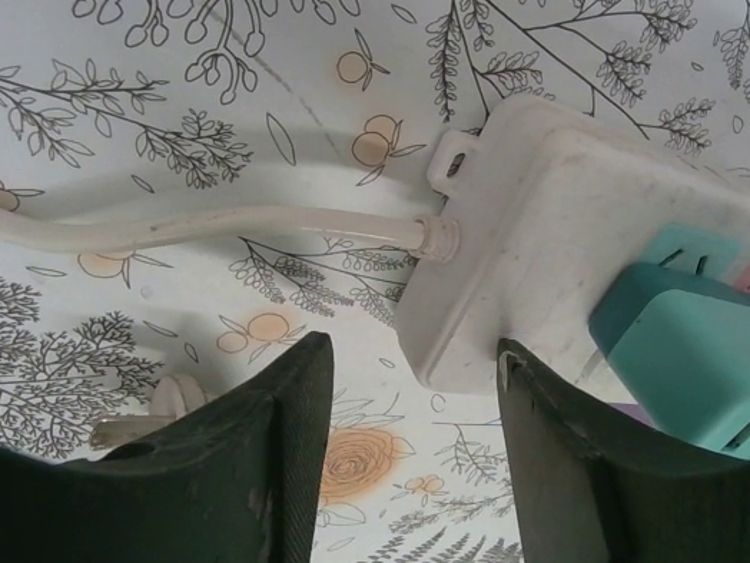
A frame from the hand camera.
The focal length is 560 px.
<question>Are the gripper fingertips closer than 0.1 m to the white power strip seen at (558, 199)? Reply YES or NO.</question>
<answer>YES.</answer>
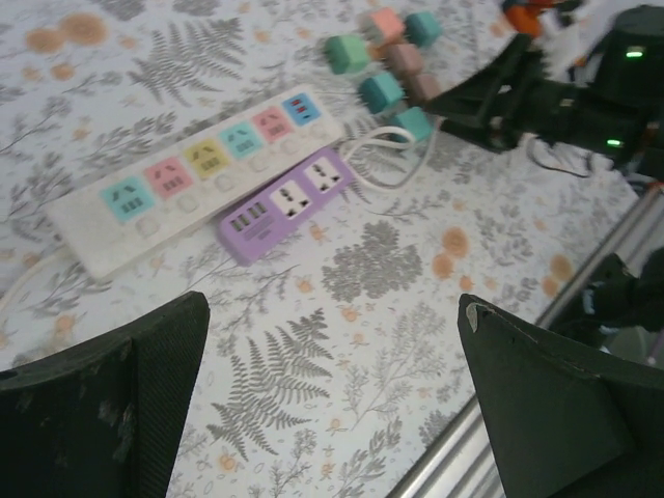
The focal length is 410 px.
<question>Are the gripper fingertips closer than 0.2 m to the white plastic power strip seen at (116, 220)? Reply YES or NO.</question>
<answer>NO.</answer>
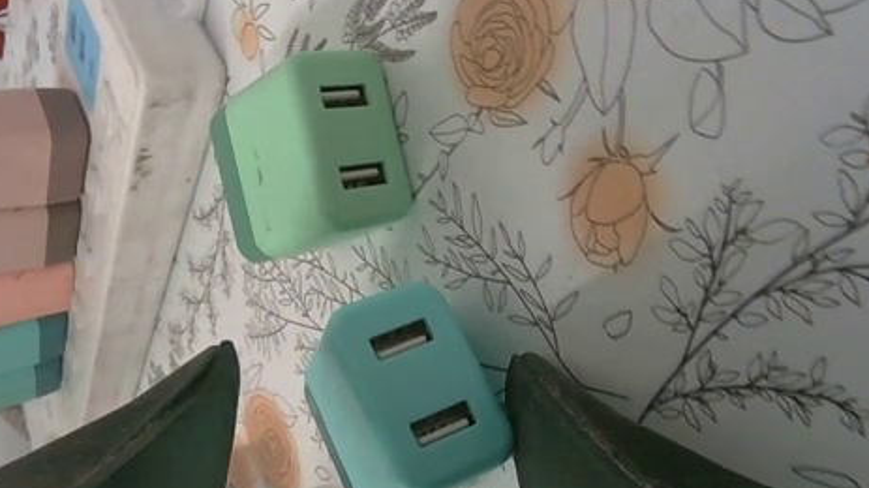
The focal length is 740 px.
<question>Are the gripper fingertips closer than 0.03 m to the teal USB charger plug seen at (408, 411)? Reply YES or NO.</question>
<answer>YES.</answer>
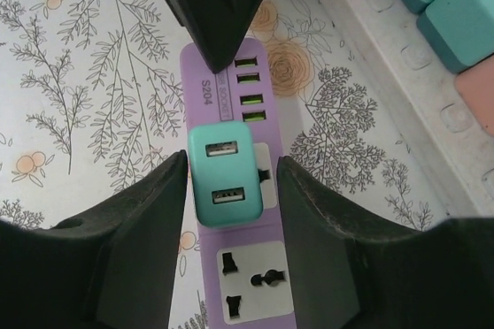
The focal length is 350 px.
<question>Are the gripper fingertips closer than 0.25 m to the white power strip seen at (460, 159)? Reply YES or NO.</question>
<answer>YES.</answer>
